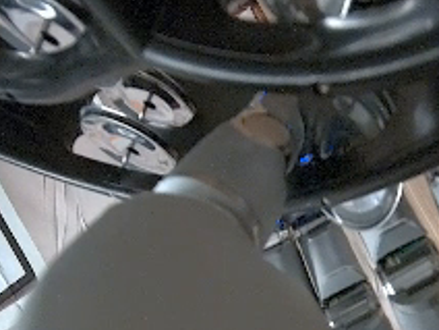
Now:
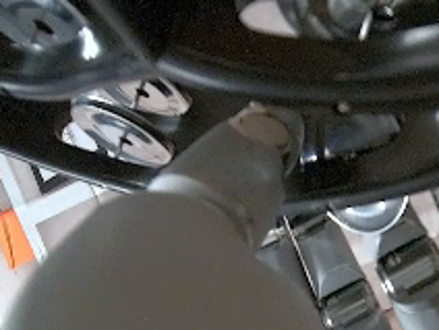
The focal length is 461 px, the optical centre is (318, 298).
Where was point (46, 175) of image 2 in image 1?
out of view
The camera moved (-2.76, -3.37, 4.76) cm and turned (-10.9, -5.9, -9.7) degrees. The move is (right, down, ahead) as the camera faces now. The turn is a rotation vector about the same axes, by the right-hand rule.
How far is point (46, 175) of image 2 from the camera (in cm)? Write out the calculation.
Match in image 1: out of view, so can't triangulate
Depth by eye ~ 54.7 cm
